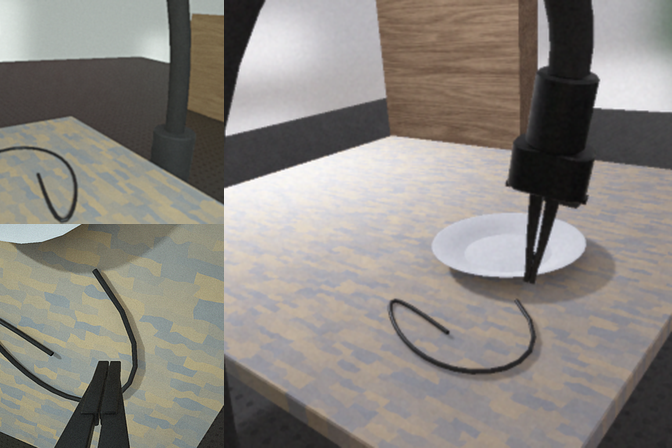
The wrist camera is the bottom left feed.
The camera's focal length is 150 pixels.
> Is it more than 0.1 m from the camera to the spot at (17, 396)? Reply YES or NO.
YES
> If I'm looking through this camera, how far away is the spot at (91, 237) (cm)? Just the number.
15.2
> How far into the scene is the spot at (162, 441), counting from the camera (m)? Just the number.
0.194
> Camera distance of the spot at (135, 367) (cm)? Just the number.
16.9
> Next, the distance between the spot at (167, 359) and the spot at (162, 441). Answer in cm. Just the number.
12.3
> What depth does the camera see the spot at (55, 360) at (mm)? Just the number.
205
